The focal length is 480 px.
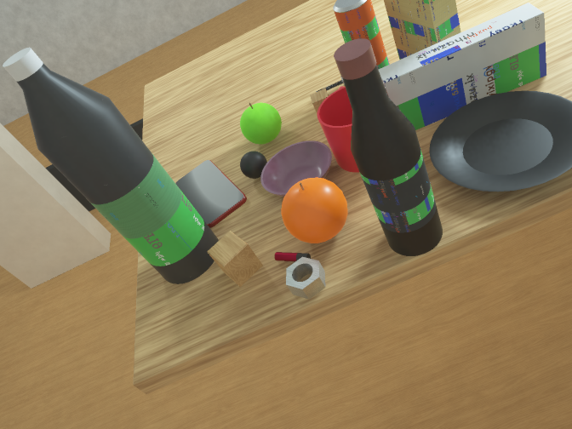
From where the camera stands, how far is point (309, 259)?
21.15 inches

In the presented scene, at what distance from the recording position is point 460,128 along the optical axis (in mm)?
596

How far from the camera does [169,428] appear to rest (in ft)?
4.916

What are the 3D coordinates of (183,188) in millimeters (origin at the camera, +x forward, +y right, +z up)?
(755, -160, 40)

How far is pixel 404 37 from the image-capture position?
679mm

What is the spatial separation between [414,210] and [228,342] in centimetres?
24.7

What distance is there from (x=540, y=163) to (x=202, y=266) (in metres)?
0.410

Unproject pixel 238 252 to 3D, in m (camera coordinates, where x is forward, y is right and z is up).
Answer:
(0.555, -0.054, -0.044)

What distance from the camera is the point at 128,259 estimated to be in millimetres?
2160

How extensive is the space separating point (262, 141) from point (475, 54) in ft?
1.047

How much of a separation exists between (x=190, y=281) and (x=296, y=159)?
0.223 meters

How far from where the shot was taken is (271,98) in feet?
2.797

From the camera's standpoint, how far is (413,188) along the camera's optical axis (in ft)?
1.460

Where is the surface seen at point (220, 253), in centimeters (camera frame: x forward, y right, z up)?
(56.5, -7.6, -4.5)

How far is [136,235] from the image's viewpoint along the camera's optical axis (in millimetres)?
558

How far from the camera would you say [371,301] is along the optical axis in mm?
1515

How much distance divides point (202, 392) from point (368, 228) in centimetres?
117.9

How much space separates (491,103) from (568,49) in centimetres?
14.1
